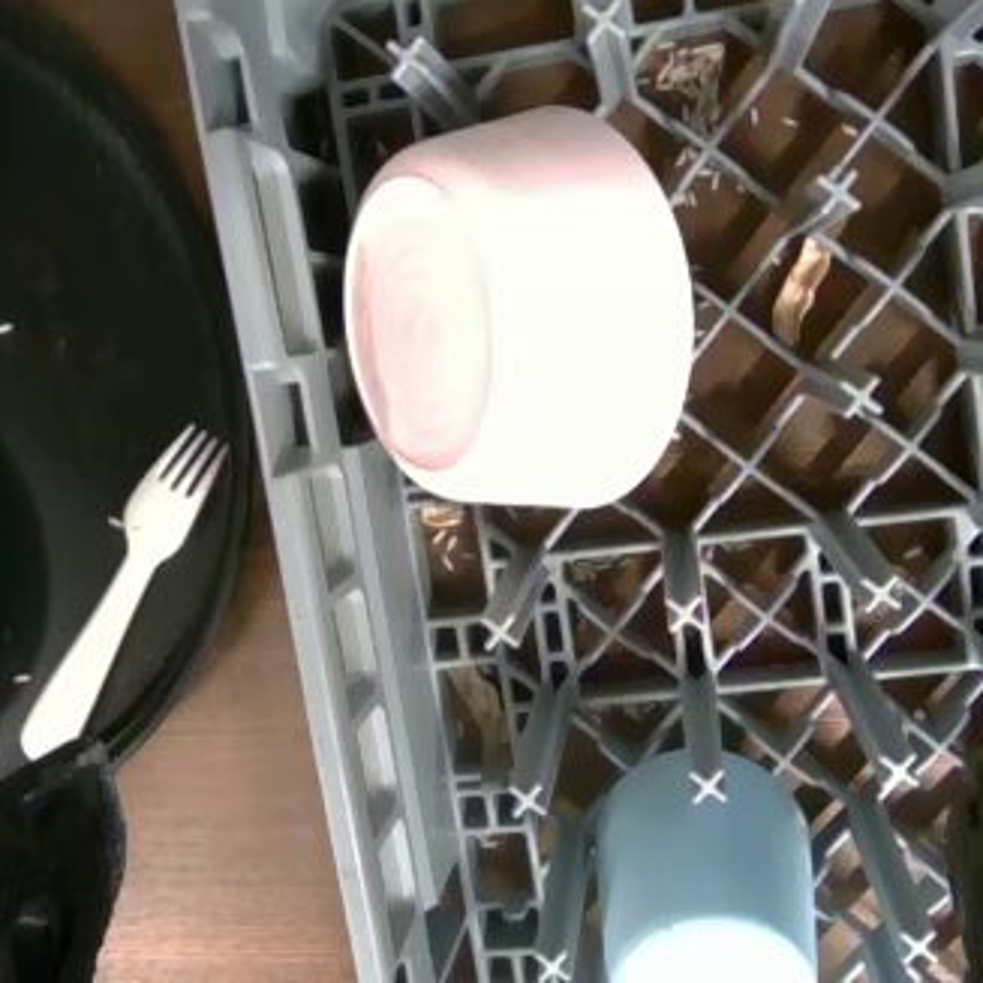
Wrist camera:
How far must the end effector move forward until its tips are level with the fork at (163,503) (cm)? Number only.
26.3
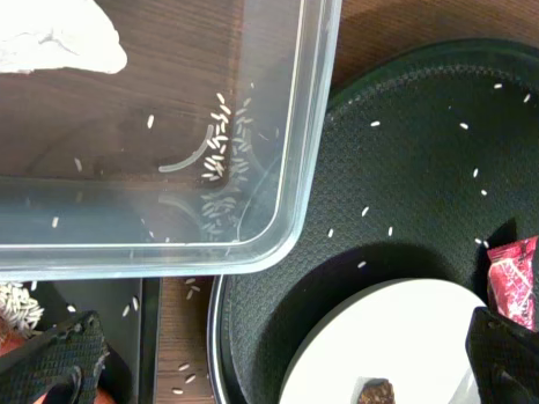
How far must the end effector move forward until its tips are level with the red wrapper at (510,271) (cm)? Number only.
16.8
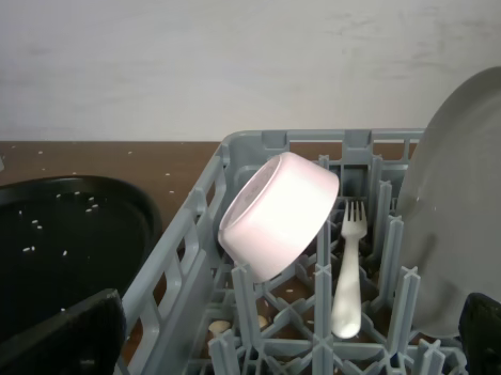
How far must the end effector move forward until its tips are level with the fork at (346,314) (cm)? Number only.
12.1
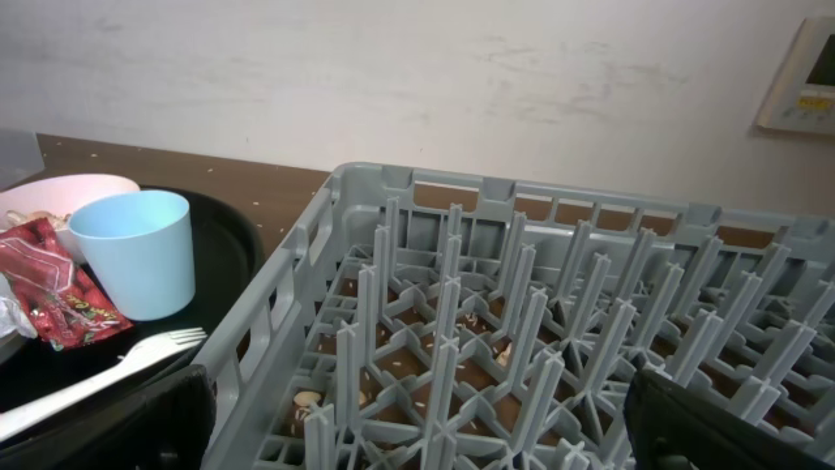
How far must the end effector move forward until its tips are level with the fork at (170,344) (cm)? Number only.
17.2
